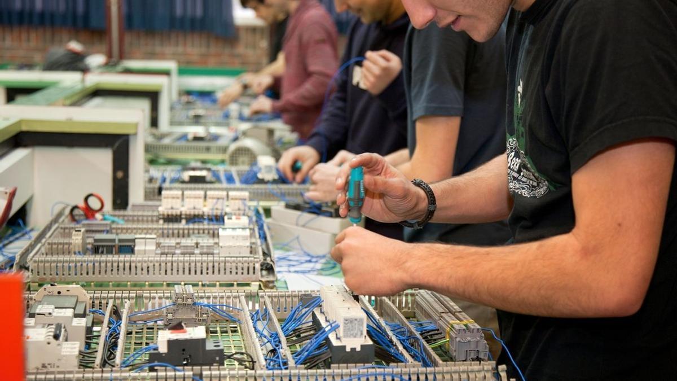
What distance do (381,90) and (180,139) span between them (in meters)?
1.80

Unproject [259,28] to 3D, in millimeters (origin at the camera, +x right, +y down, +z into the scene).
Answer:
(-911, -1862, 8711)

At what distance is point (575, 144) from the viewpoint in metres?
0.94

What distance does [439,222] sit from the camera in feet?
4.70

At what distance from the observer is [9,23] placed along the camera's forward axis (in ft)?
26.3

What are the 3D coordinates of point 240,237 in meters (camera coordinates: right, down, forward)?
(-0.23, 0.11, 1.77)

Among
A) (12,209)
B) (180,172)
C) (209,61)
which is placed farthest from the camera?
(209,61)

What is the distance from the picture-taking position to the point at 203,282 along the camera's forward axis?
170 cm

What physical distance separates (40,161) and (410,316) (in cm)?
143

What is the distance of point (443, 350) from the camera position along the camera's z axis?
122 centimetres

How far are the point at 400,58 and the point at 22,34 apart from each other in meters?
7.25

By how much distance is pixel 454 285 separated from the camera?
1.03m

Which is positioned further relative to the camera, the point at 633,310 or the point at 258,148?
the point at 258,148

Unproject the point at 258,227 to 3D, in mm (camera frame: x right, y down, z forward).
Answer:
(-222, 102, 2109)

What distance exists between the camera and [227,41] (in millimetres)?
8695

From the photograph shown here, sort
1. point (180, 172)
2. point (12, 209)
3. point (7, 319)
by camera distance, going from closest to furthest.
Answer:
1. point (7, 319)
2. point (12, 209)
3. point (180, 172)

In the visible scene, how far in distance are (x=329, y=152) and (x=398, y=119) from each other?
0.62 m

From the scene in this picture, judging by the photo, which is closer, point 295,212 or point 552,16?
point 552,16

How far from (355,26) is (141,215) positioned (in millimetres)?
1024

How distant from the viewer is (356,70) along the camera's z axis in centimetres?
240

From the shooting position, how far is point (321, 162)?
271cm

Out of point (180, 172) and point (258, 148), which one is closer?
point (180, 172)

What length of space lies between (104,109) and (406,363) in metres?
1.62
